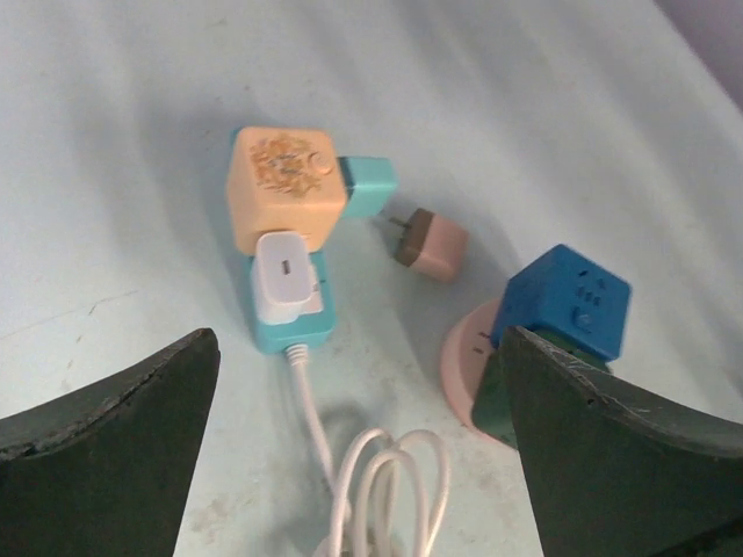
- Which way would a fan aimed from the white plug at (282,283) at the blue cube socket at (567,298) push the air, right or left as seen by the camera?
- Right
- To help a person at the camera spot the teal block at (368,174), should I tell them it's left or right of the blue cube socket?
- Left
- If I rotate the picture 90 degrees clockwise, is the gripper below or above the white plug?
- Below
- Rejecting the object shown higher in the frame, which of the blue cube socket or the teal block at (368,174) would be chosen?
- The blue cube socket
